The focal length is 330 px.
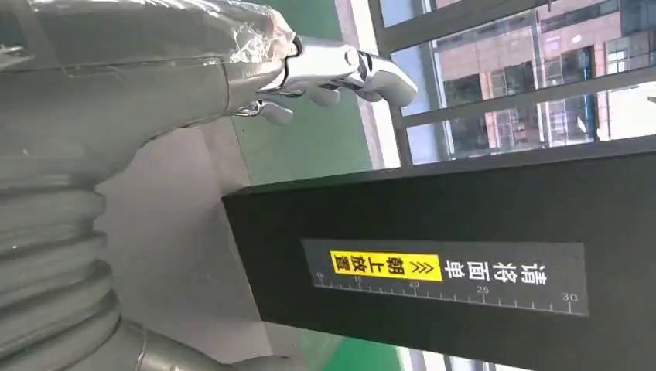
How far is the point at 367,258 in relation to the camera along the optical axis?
24.5 centimetres

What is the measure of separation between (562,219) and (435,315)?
104mm

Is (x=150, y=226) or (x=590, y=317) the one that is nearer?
(x=590, y=317)

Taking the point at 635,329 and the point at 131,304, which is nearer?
the point at 635,329

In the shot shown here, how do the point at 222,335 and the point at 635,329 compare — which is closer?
the point at 635,329

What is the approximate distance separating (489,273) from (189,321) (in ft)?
0.781

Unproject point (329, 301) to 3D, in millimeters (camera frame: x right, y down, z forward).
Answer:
(-4, 96, 279)

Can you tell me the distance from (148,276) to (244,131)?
0.177m

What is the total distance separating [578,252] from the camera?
171mm

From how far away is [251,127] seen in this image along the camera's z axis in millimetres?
378

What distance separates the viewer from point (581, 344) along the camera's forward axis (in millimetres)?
184

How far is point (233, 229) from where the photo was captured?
0.322 meters

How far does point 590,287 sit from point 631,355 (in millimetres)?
42

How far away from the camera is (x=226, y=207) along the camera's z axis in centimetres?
31.9

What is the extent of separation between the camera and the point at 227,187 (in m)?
0.328

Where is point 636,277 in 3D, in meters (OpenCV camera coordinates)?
(0.148, 0.045, 0.161)

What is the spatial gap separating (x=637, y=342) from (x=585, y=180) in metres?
0.090

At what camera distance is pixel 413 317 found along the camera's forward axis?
0.239 metres

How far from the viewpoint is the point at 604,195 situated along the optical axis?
0.157 m

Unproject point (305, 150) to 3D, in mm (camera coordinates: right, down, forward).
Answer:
(-40, -52, 471)

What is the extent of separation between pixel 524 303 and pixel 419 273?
0.064 metres
